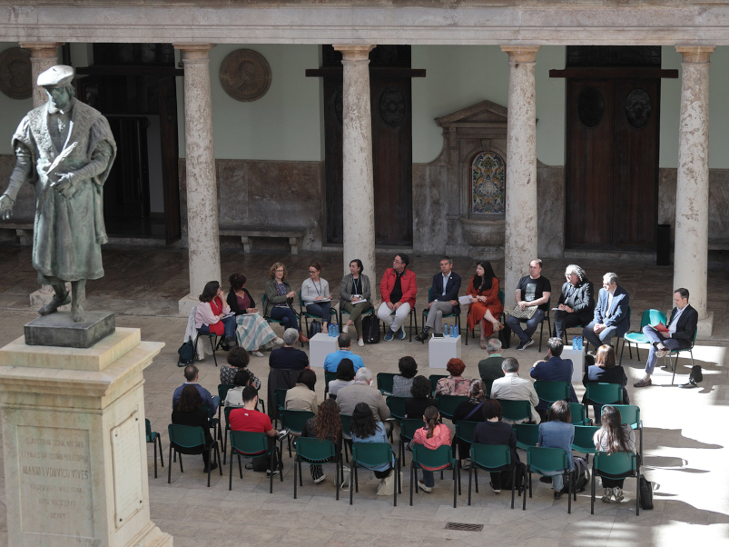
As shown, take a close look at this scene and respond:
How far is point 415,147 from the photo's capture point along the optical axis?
1932 centimetres

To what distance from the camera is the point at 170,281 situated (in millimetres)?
18210

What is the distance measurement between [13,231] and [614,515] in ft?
46.4

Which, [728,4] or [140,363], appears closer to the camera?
[140,363]

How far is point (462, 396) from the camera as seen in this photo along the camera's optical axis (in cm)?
1125

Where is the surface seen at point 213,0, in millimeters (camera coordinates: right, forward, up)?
(-2007, 15033, 3633)

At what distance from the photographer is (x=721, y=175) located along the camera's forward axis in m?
18.3

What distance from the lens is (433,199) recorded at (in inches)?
766

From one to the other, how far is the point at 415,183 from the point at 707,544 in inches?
432

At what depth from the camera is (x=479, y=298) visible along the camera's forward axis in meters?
14.6

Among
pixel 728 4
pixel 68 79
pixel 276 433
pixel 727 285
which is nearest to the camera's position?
pixel 68 79

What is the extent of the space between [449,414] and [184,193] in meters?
10.2

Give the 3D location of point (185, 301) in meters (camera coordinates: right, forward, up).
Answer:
(-2.60, 16.38, -0.40)

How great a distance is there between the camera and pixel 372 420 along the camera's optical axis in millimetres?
10321

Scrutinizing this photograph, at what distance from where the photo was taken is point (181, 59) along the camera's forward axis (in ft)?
64.5

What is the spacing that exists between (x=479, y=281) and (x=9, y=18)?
7402mm

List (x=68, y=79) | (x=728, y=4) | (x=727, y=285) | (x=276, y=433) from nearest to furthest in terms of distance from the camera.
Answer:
1. (x=68, y=79)
2. (x=276, y=433)
3. (x=728, y=4)
4. (x=727, y=285)

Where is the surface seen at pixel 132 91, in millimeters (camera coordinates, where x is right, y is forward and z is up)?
(-4484, 21862, 3526)

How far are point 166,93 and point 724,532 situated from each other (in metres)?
13.2

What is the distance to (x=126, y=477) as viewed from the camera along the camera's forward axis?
773 cm

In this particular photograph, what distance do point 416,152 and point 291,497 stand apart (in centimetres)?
990

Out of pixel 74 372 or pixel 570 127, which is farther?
pixel 570 127

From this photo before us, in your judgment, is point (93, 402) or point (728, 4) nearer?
point (93, 402)
